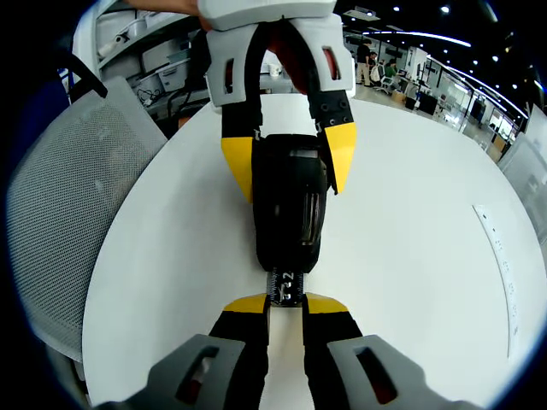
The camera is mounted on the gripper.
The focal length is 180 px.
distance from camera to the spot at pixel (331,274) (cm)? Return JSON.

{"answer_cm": 13.8}

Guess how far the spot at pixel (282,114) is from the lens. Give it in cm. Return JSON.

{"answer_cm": 34.4}

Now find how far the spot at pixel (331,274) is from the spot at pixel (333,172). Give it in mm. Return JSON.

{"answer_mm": 81}

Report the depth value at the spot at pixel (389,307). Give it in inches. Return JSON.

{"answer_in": 4.5}

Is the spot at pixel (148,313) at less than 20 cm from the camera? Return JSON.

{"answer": true}

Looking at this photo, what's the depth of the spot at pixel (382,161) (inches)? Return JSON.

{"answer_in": 9.3}

